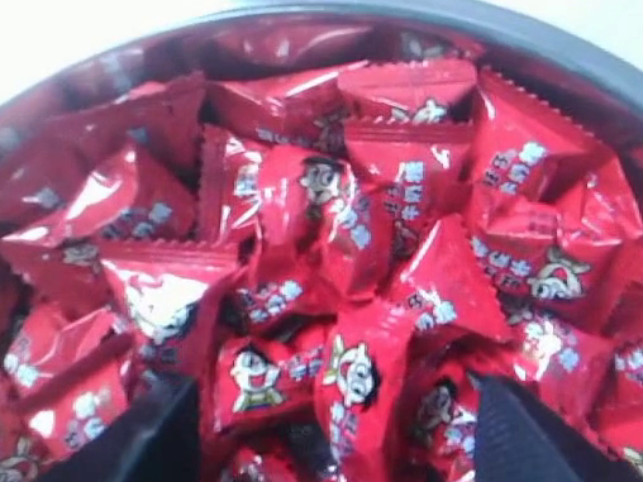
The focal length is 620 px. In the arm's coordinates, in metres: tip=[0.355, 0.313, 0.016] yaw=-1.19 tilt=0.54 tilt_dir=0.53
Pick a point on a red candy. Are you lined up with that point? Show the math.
Red candy: at (418, 92)
Where the gripper would land: (341, 417)
Offset right in the picture ≈ 0.016 m
Offset up in the picture ≈ 0.070 m
Picture right, in the arm's axes = (cos(yaw), sin(yaw)) = (cos(-1.19), sin(-1.19)) = (0.372, -0.928)
Picture up, in the arm's axes = (-sin(yaw), cos(yaw)) = (0.928, 0.372)
Move = offset right × picture right + offset up × picture up = 0.016 × (0.372, -0.928) + 0.070 × (0.928, 0.372) = (0.071, 0.011) m
Target = tip + move = (0.355, 0.313) + (0.071, 0.011) = (0.426, 0.324) m
Length of the move = √(0.071² + 0.011²) = 0.072 m
Lined up (within 0.02 m)? 0.072 ≥ 0.02, so no
